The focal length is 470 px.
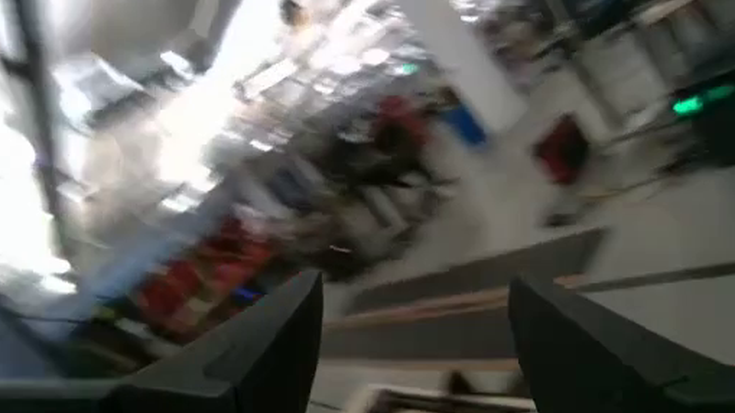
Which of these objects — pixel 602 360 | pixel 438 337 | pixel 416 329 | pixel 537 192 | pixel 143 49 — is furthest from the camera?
pixel 143 49

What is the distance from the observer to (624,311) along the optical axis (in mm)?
2028

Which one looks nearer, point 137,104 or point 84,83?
point 84,83

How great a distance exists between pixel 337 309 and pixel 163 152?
2.38 meters

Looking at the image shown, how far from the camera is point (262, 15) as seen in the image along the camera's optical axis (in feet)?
15.36

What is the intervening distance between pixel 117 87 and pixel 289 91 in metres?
1.60

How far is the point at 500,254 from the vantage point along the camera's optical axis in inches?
129.34

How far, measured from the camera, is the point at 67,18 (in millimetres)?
3507

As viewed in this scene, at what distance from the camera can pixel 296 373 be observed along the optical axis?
83 mm

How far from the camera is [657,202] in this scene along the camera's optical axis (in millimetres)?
2572

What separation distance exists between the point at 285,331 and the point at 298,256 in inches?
201.13

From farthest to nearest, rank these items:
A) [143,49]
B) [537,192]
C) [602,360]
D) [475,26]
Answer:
[475,26] > [143,49] > [537,192] > [602,360]

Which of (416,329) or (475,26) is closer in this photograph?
(416,329)

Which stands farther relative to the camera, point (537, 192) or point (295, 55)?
point (295, 55)

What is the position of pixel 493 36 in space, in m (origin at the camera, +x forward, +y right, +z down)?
(4.699, 1.265, -1.708)

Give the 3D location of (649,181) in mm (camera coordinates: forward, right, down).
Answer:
(2816, 1713, -154)

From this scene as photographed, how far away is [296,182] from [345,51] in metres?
1.48

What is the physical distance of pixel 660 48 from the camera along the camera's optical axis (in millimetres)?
2723

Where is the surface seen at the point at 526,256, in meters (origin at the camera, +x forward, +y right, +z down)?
(3.058, 1.042, 0.327)

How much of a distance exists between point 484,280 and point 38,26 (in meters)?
3.65

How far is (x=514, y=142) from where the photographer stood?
5072mm

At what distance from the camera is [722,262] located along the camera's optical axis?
1.88 metres

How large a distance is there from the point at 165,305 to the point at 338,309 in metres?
1.74
